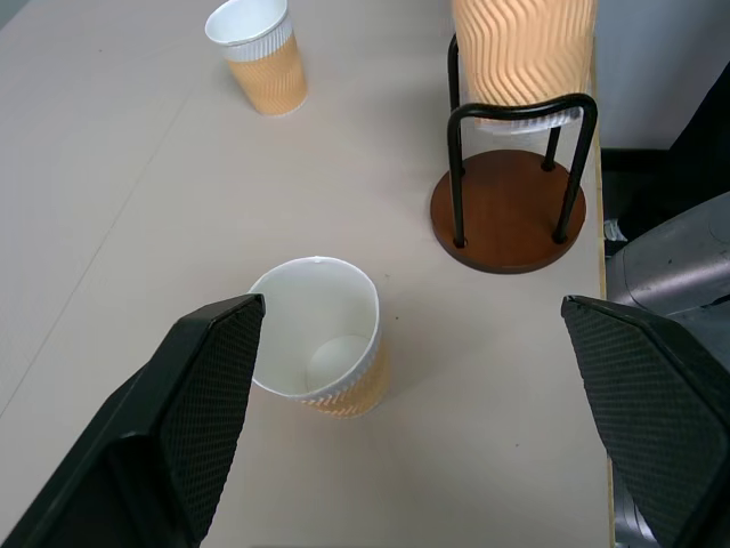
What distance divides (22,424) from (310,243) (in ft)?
0.819

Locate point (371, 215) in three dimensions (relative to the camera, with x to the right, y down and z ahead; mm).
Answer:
(4, -47, 350)

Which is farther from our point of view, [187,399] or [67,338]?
[67,338]

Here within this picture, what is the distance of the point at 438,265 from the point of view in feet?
1.039

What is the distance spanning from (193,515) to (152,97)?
1.717 ft

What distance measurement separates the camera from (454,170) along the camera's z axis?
9.80 inches

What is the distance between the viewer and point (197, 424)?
69mm

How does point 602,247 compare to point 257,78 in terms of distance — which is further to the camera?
point 257,78

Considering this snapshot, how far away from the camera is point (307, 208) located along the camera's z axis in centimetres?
36.6

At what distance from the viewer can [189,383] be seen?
0.066 meters

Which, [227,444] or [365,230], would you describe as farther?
[365,230]

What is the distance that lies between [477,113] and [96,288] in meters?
0.332

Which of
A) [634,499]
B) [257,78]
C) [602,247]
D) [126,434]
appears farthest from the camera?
[257,78]

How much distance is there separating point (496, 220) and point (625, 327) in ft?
0.792

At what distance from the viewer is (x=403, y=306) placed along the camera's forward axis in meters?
0.306

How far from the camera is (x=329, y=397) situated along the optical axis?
0.203 m

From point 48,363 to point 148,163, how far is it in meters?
0.202

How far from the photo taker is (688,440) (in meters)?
0.064

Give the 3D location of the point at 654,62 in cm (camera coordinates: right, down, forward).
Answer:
(54.8, -40.8, 84.2)

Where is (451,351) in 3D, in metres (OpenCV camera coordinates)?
(0.053, 0.047, 0.283)

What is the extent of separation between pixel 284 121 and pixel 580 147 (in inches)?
10.88

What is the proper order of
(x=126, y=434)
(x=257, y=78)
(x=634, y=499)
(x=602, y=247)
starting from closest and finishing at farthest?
(x=126, y=434), (x=634, y=499), (x=602, y=247), (x=257, y=78)

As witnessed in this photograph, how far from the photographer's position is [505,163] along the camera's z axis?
0.338 metres
